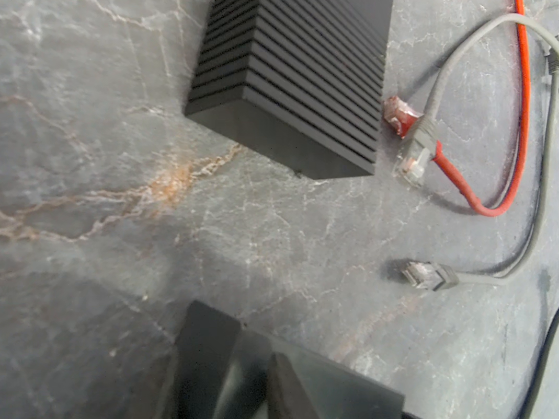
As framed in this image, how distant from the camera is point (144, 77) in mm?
96

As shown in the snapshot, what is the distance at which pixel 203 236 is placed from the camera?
0.115 m

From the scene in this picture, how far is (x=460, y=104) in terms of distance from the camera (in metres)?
0.270

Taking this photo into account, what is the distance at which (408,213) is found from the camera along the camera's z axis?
0.712 ft

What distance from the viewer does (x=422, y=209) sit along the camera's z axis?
229 mm

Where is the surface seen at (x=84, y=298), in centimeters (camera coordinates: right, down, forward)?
(-5.1, 2.2, 8.8)

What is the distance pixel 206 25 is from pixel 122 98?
0.130 feet

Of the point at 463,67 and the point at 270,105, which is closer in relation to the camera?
the point at 270,105

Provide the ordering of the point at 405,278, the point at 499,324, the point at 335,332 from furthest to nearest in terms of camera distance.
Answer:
the point at 499,324
the point at 405,278
the point at 335,332

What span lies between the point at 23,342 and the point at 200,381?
44 mm

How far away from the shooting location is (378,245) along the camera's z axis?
19.4 cm

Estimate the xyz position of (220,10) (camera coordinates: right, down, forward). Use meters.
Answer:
(-0.019, -0.059, 0.107)

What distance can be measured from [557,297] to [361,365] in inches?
16.71

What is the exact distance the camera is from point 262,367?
95 millimetres

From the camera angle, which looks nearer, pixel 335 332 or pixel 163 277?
pixel 163 277

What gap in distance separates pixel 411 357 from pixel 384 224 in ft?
0.252

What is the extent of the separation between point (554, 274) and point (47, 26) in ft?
1.851

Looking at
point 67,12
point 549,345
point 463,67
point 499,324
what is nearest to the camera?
point 67,12

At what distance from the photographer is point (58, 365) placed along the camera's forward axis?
8.4cm

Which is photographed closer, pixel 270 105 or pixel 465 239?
pixel 270 105

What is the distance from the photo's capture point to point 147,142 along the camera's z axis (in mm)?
98

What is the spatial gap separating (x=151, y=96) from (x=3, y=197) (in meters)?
0.047

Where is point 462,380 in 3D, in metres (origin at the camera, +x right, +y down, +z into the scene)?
(0.121, 0.107, 0.279)
